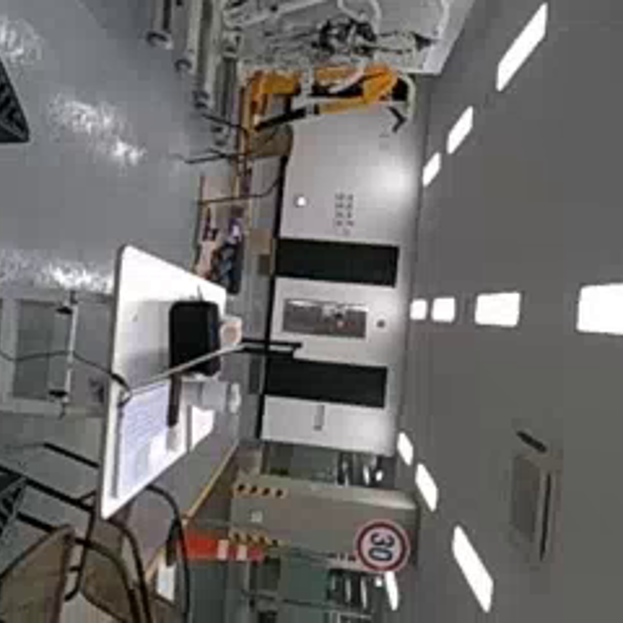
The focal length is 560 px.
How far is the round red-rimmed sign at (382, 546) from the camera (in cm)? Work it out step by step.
Real span ≈ 44.8 cm
Opposite edges: (382, 520), (382, 572)
Span in the image = 572 - 520 = 52 px
Depth = focal length * real span / span in the image = 560 * 44.8 / 52 = 482.5 cm
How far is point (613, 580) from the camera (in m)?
2.892
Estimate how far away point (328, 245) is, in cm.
956.3
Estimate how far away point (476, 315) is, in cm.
578.9
